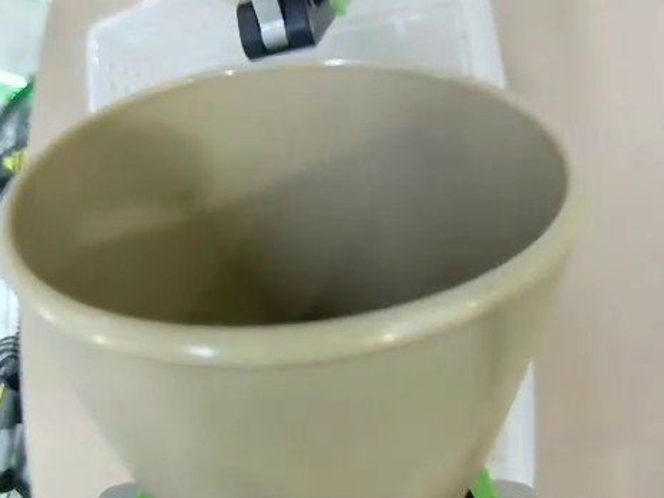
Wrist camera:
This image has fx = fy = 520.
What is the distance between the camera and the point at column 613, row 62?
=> 270 millimetres
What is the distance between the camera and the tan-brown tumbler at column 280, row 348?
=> 51 millimetres
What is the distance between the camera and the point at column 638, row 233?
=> 260 millimetres
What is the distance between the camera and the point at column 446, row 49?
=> 299 millimetres
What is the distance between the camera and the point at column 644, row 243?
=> 258 millimetres
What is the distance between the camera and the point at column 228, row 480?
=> 62 millimetres
